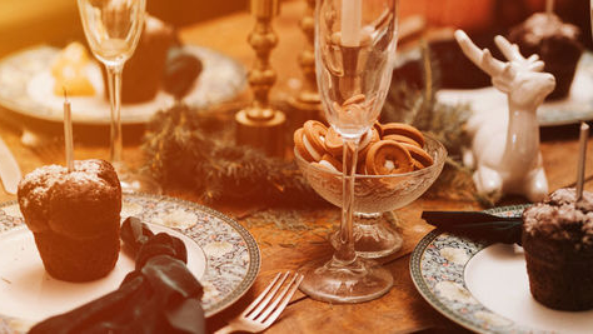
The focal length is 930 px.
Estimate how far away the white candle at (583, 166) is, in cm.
93.7
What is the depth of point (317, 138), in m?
1.137
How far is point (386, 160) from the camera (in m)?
1.114
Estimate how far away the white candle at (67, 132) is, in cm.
97.9
